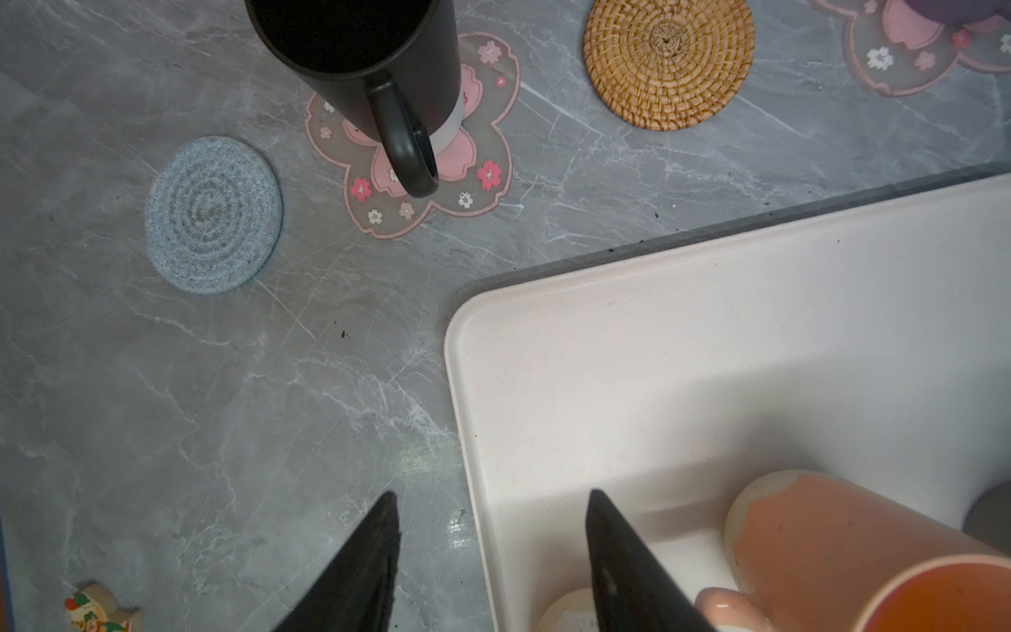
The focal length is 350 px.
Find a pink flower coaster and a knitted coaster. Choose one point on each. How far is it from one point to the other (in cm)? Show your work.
Pink flower coaster: pixel (475, 164), depth ≈ 24.4 cm
Knitted coaster: pixel (214, 214), depth ≈ 25.6 cm
Offset across the image ≈ 19.1 cm
Depth offset = 25.6 − 24.4 = 1.2 cm
Straight-line distance = √(offset across the image² + depth offset²) = √(19.1² + 1.2²) = 19.1 cm
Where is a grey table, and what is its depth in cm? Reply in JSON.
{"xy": [164, 410], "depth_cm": 26.1}
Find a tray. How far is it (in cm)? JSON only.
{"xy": [711, 328], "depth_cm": 22.5}
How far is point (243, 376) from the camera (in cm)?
25.6
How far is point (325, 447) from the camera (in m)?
0.25
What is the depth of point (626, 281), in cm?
23.0
